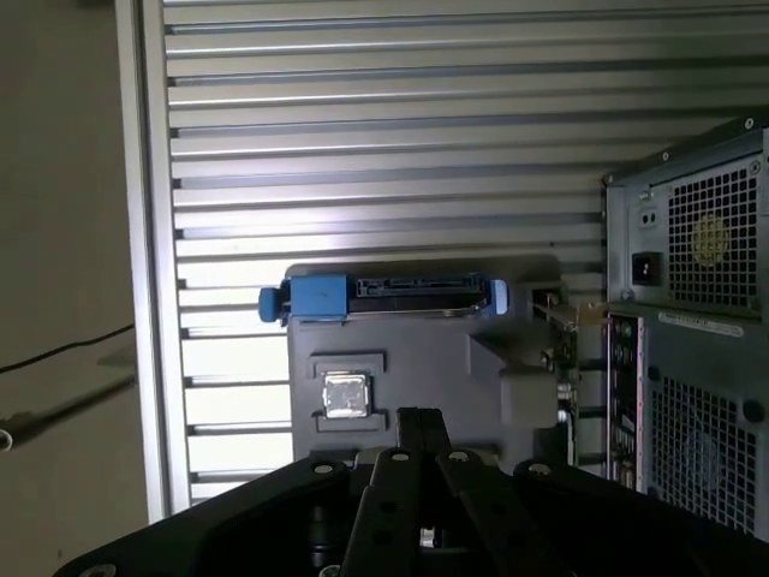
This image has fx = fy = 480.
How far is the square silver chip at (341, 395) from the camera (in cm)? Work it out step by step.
Real size ≈ 3.5 cm
Endpoints: (323, 395), (369, 395)
Apparent size = 369 - 323 = 46 px
Depth = focal length × real size / apparent size = 480 × 3.5 / 46 = 36.5 cm
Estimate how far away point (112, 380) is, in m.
1.17
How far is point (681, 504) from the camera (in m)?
0.28
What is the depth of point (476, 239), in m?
0.38
